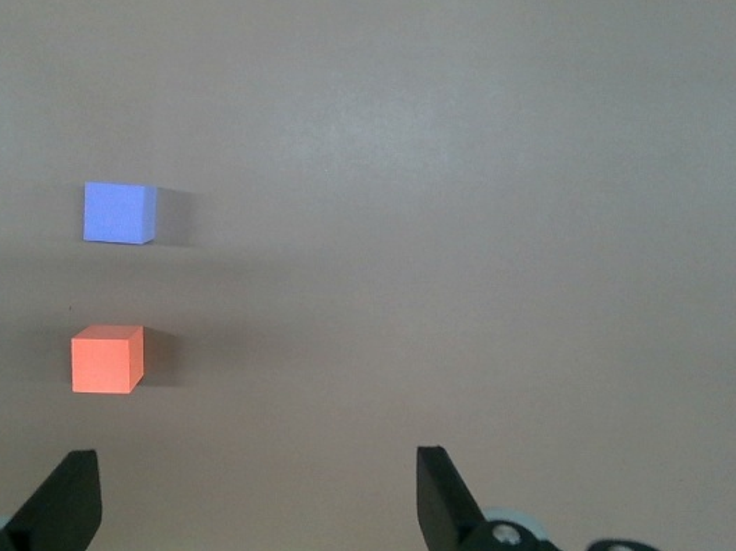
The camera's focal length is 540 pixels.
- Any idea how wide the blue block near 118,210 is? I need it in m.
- 0.071 m
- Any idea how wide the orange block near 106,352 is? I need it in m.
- 0.073 m
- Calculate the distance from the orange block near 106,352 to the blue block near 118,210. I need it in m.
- 0.153 m
